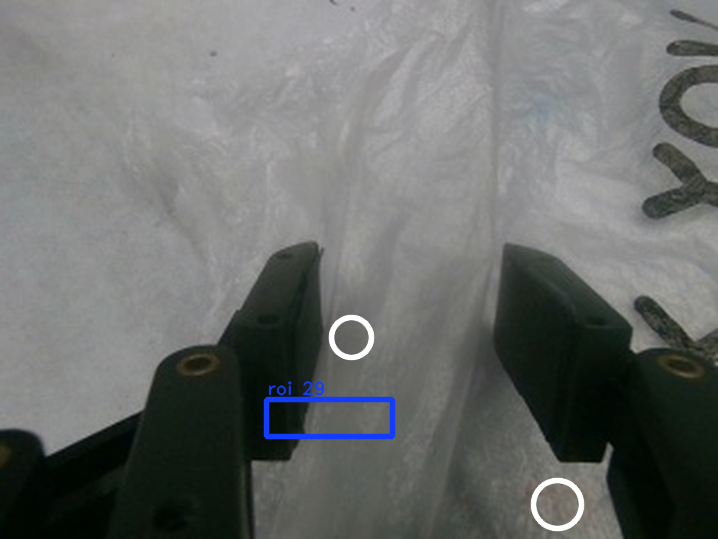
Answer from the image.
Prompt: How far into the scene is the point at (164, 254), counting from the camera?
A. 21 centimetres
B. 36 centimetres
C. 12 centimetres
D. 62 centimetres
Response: C. 12 centimetres

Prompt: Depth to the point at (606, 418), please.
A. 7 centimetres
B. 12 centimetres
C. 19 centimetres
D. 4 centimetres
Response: A. 7 centimetres

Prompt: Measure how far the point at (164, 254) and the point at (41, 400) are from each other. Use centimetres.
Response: 4 centimetres

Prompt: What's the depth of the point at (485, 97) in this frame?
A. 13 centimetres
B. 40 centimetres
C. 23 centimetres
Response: A. 13 centimetres

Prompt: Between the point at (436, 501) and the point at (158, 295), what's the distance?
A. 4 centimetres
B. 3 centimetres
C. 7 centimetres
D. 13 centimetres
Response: C. 7 centimetres

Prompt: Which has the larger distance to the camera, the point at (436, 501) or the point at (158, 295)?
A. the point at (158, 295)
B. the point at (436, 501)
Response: A. the point at (158, 295)

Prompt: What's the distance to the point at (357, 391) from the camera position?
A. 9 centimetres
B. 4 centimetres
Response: A. 9 centimetres

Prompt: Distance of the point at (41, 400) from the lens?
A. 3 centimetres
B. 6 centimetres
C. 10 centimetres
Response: C. 10 centimetres

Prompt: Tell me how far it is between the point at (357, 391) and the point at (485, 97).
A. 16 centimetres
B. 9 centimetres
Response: B. 9 centimetres

